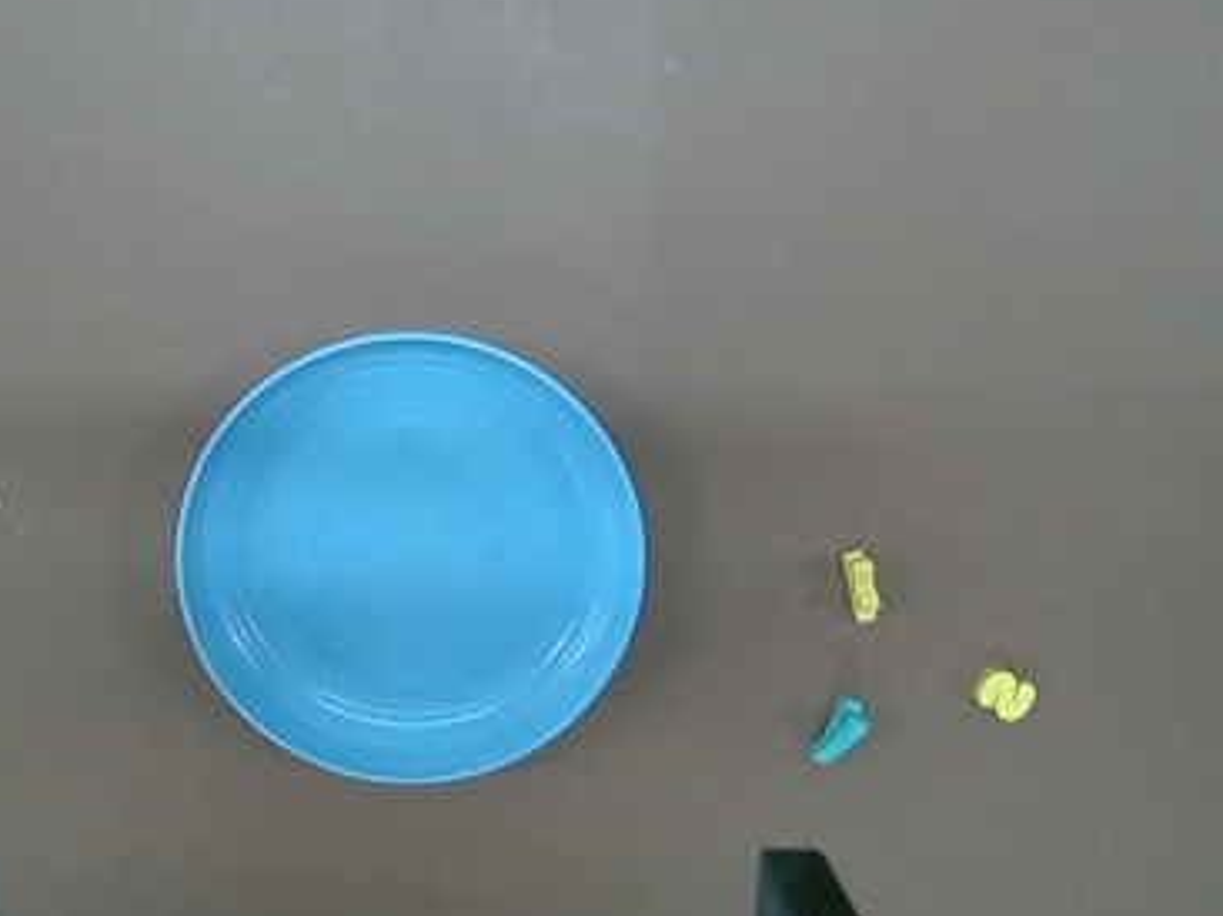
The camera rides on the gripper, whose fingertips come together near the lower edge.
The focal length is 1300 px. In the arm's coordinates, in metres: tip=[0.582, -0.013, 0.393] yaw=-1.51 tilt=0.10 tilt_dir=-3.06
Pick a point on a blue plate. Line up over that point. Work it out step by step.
Blue plate: pixel (409, 526)
Where the gripper would land: (435, 362)
Offset right in the picture ≈ -0.013 m
Offset up in the picture ≈ -0.072 m
Picture right, in the arm's axes = (cos(yaw), sin(yaw)) = (cos(-1.51), sin(-1.51)) = (0.061, -0.998)
Picture up, in the arm's axes = (-sin(yaw), cos(yaw)) = (0.998, 0.061)
Move = offset right × picture right + offset up × picture up = -0.013 × (0.061, -0.998) + (-0.072) × (0.998, 0.061) = (-0.073, 0.009) m
Goal = tip + move = (0.582, -0.013) + (-0.073, 0.009) = (0.509, -0.004) m
Distance to move = √((-0.073)² + 0.009²) = 0.074 m
Lined up before moving (within 0.02 m)? 0.074 ≥ 0.02, so no
